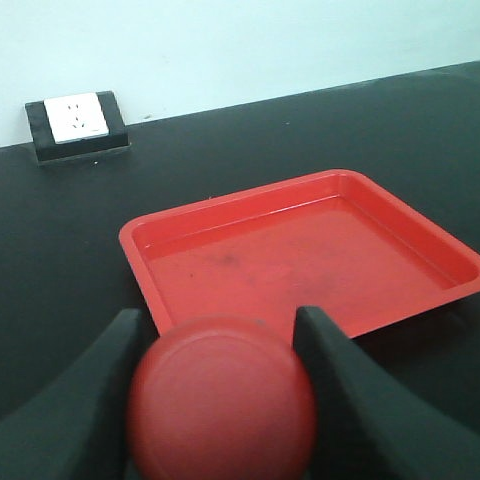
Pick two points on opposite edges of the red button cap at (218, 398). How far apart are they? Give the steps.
Actual size ~ 3.8 cm
Edges: (129, 398), (313, 398)
Size in the image = 313 - 129 = 184 px
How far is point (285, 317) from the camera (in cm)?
48.4
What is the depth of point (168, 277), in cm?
54.2
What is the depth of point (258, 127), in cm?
88.4
